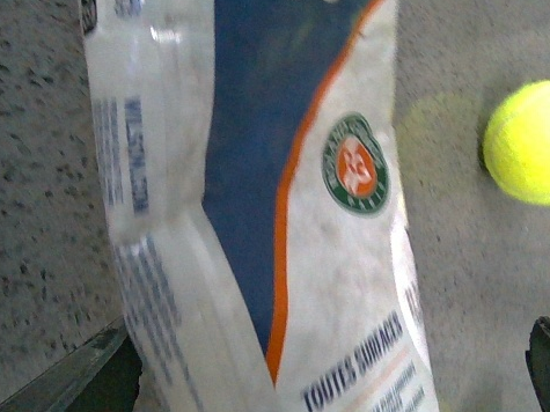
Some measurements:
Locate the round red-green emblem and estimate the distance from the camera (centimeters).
(354,164), 12 cm
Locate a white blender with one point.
I can't tell, because I don't see any white blender.
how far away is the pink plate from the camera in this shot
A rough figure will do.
The camera can't see the pink plate from here.
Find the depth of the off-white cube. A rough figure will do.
I can't tell, because I don't see any off-white cube.
